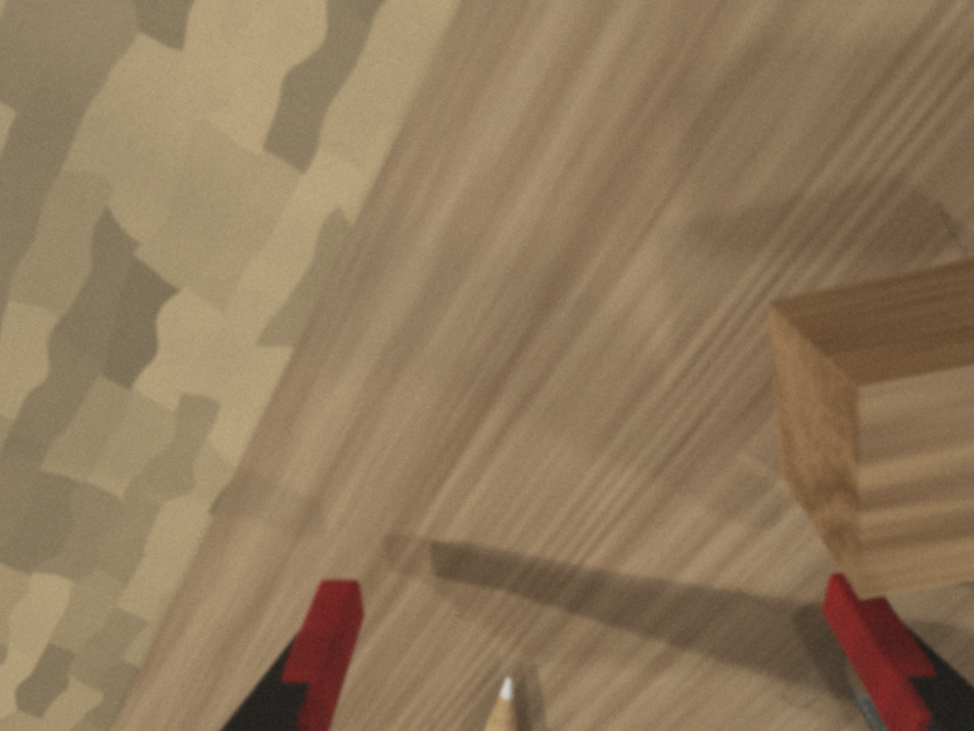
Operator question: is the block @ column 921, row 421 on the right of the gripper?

yes

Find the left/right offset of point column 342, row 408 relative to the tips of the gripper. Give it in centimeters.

4.8 cm to the left

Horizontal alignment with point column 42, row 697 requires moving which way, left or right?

left

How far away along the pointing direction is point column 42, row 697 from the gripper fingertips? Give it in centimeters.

approximately 1.8 cm

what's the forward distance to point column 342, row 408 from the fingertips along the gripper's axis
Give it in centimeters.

approximately 1.6 cm

